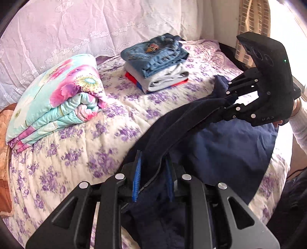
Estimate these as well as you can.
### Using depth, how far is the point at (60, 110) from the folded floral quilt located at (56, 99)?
3.4 centimeters.

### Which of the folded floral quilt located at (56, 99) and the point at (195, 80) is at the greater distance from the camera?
The point at (195, 80).

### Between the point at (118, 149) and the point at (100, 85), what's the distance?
19.4 centimeters.

